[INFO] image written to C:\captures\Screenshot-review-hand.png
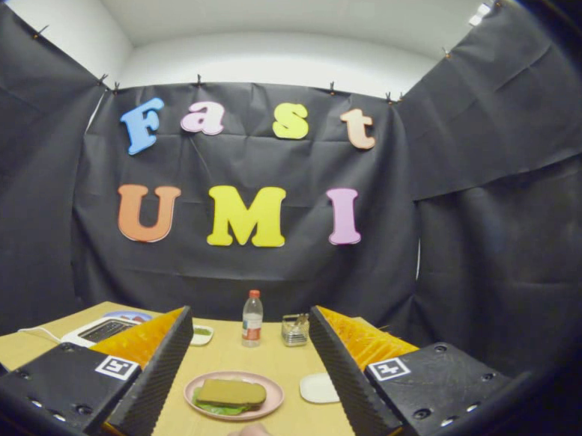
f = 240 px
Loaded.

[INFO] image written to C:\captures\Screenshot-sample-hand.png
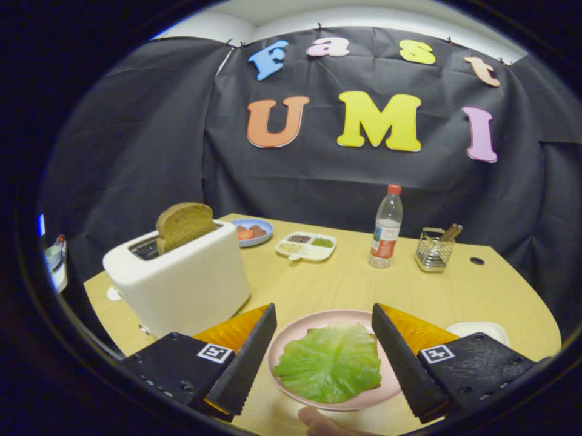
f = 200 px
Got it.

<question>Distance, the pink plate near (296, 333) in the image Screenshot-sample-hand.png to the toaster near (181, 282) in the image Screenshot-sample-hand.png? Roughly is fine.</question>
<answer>0.18 metres.</answer>
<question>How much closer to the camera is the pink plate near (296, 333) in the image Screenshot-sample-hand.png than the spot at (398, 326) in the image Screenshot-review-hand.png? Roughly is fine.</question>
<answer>0.83 metres.</answer>
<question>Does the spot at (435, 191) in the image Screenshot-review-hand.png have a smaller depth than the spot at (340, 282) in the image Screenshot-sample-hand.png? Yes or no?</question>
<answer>No.</answer>
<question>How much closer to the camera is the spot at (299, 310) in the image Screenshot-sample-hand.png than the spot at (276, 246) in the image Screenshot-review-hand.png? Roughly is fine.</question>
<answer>0.78 metres.</answer>
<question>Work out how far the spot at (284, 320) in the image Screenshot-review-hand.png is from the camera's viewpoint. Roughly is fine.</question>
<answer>0.77 metres.</answer>
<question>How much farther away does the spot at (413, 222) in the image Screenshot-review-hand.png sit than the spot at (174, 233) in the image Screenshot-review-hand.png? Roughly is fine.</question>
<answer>0.17 metres.</answer>
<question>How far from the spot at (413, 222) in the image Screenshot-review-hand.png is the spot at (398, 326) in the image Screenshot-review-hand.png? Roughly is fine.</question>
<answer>0.65 metres.</answer>
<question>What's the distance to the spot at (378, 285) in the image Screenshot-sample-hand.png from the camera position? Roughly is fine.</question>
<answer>0.37 metres.</answer>
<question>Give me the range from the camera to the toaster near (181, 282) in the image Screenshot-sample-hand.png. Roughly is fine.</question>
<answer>0.20 metres.</answer>
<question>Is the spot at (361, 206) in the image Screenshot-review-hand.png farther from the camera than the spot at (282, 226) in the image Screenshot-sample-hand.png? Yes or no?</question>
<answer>Yes.</answer>
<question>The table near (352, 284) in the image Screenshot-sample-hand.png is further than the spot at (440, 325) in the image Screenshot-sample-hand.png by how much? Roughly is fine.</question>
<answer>0.17 metres.</answer>
